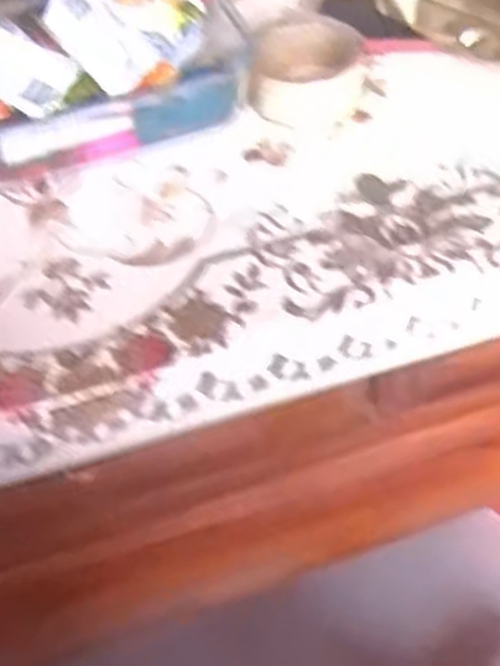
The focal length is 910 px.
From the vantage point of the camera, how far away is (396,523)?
74.8cm

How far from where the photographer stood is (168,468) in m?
0.628

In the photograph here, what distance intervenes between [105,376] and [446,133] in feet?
0.986

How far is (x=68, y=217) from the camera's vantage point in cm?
60.3

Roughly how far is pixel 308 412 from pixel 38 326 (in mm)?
210

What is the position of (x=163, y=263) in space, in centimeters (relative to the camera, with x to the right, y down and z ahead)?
(-5.4, -4.4, 56.6)

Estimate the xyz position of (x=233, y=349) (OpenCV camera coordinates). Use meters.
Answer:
(-0.009, 0.009, 0.519)

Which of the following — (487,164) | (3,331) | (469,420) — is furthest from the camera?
(469,420)

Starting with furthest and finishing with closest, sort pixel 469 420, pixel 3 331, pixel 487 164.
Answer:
pixel 469 420 → pixel 487 164 → pixel 3 331

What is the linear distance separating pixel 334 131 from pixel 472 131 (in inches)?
3.84

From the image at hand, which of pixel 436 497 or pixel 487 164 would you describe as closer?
pixel 487 164

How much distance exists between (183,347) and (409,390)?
210 millimetres

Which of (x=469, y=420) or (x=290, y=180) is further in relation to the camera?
(x=469, y=420)

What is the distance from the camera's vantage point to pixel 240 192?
0.602 metres

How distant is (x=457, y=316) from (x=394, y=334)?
0.136 feet

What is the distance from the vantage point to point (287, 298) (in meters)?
0.540

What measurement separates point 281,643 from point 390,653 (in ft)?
0.463

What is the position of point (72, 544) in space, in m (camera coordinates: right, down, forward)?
(-0.119, 0.141, 0.634)

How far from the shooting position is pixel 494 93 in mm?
654

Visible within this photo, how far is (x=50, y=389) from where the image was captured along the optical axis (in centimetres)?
50.8

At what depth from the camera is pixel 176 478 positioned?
2.092 ft

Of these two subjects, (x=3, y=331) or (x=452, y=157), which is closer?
(x=3, y=331)

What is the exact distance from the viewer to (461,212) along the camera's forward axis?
58.1 centimetres
